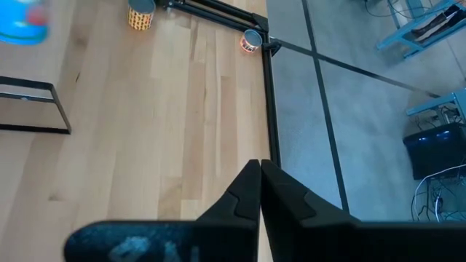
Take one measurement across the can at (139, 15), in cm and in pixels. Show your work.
True span ≈ 6.0 cm
Edges: (128, 15), (153, 15)
Span in the image = 153 - 128 = 25 px
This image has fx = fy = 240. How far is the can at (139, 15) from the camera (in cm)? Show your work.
Depth = focal length × true span / span in the image = 240 × 6.0 / 25 = 57.6 cm
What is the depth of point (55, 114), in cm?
46.2
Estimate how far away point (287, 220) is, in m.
0.064
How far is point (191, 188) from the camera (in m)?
0.529
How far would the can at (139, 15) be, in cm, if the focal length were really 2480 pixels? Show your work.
Depth = focal length × true span / span in the image = 2480 × 6.0 / 25 = 595.2 cm
